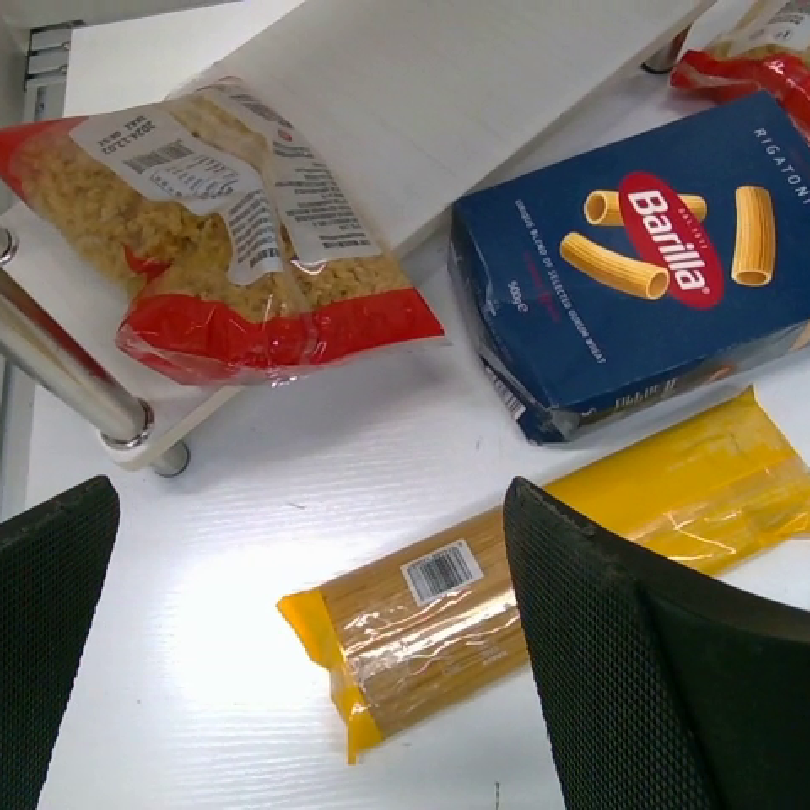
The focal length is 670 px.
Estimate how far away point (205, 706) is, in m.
0.366
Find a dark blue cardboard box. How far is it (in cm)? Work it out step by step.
Location: (653, 265)
Endpoints: (616, 143), (709, 380)
Size in pixels = √((709 − 616)² + (380 − 143)²) = 255 px
Real size ≈ 14.4 cm
Distance = focal length × real size / size in pixels = 670 × 14.4 / 255 = 37.8 cm
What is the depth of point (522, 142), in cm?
39.3
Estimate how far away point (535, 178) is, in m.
0.376
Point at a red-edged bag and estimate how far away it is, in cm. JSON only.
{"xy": [194, 198], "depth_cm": 30.8}
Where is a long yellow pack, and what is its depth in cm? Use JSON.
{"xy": [412, 631], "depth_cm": 34.0}
